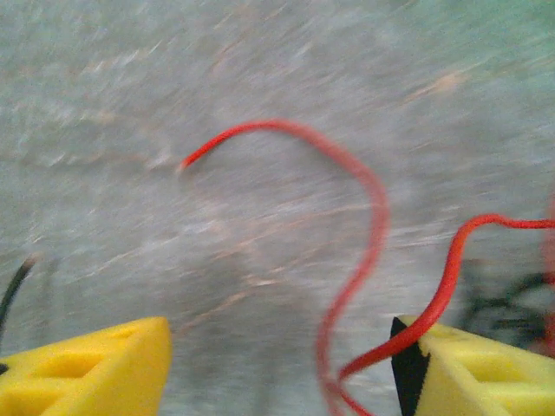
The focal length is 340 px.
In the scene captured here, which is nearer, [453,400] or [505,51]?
[453,400]

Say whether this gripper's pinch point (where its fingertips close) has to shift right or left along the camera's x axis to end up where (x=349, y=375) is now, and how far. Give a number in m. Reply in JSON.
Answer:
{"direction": "right", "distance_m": 0.030}

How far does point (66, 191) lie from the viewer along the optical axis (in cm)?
14.3

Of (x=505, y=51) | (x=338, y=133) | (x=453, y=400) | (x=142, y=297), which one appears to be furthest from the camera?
(x=505, y=51)

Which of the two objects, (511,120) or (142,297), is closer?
(142,297)

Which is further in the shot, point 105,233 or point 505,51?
point 505,51

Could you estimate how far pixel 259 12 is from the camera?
175 millimetres

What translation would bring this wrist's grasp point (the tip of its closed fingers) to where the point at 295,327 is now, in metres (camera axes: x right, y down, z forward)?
(0.008, 0.017, 0.054)

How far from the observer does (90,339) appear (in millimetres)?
78

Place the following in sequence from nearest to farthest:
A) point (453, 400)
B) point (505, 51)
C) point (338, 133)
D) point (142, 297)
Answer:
1. point (453, 400)
2. point (142, 297)
3. point (338, 133)
4. point (505, 51)

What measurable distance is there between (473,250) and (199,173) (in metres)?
0.139

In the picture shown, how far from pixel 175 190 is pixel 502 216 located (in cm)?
16.4

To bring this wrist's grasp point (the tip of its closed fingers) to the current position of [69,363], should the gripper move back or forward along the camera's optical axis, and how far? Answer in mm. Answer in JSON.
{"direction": "back", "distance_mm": 20}

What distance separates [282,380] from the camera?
0.142m

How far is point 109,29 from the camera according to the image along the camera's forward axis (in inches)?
6.31

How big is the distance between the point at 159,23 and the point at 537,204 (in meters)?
0.215

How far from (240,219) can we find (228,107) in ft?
0.179

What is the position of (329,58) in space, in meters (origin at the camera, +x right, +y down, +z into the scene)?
(0.029, -0.078, 0.177)

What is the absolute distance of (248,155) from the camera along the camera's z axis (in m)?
0.159

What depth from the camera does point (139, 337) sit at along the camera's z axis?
7.9 cm

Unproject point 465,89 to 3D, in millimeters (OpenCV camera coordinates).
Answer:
(106, -66, 187)

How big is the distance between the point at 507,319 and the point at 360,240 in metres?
0.083

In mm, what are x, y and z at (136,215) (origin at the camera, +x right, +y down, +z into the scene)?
(-59, 3, 146)

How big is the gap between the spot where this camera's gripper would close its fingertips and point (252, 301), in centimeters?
5.4

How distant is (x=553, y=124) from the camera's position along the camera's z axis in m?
0.192

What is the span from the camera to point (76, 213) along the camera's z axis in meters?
0.142

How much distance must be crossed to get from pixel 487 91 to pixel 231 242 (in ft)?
0.540
